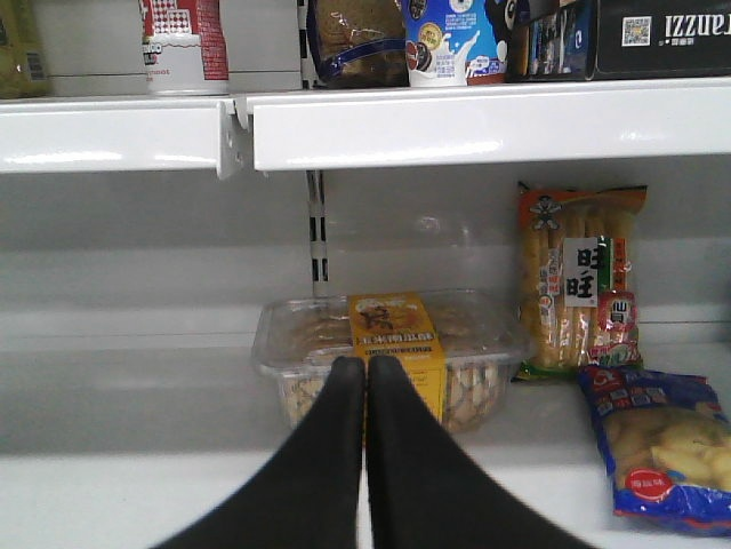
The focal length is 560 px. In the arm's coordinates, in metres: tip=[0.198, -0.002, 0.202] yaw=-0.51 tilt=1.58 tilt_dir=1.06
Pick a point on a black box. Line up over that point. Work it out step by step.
Black box: at (595, 39)
Spot straight below the gripper: below the picture
Offset right in the picture ~ 0.111 m
Offset up in the picture ~ 0.181 m
Picture right, in the arm's axes = (cos(yaw), sin(yaw)) = (cos(-0.51), sin(-0.51)) = (0.873, -0.488)
Picture up, in the arm's axes = (-sin(yaw), cos(yaw)) = (0.488, 0.873)
Move = offset right * picture right + offset up * picture up = 0.111 * (0.873, -0.488) + 0.181 * (0.488, 0.873) = (0.185, 0.104) m
Goal = tip + move = (0.198, -0.002) + (0.185, 0.104) = (0.383, 0.102) m
Length of the move = sqrt(0.185**2 + 0.104**2) = 0.212 m
Lined up already (within 0.02 m)? 0.212 >= 0.02, so no
